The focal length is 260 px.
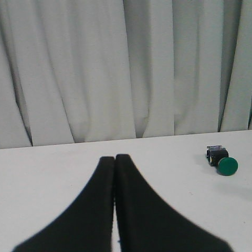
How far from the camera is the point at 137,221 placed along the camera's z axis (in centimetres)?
6.8

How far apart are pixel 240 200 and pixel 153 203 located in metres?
0.454

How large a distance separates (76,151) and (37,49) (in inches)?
10.75

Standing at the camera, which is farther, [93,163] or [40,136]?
[40,136]

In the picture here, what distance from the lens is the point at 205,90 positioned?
64.6 centimetres

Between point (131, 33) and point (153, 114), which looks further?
point (153, 114)

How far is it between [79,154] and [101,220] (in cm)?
61.1

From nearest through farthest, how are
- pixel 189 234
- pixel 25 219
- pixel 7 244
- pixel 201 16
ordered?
pixel 189 234, pixel 7 244, pixel 25 219, pixel 201 16

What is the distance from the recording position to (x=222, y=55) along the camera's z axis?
2.036 feet

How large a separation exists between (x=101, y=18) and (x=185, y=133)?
37.3 cm

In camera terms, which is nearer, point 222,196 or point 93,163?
point 222,196

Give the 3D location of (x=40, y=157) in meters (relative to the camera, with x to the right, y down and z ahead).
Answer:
(-0.220, 0.082, 0.667)

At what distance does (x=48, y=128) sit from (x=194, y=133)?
39.6 centimetres

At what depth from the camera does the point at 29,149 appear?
28.14 inches

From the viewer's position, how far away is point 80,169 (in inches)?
23.78

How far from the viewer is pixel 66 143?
0.722 m

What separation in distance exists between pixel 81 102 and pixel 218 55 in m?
0.356

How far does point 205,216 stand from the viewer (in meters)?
0.443

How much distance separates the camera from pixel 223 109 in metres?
0.686

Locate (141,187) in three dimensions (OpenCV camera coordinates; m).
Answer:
(0.005, 0.021, 0.088)

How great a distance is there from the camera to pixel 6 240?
1.377 feet

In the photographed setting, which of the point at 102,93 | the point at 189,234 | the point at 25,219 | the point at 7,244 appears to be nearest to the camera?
the point at 189,234

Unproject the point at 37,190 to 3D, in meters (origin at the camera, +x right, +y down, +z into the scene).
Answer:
(-0.186, 0.135, 0.543)
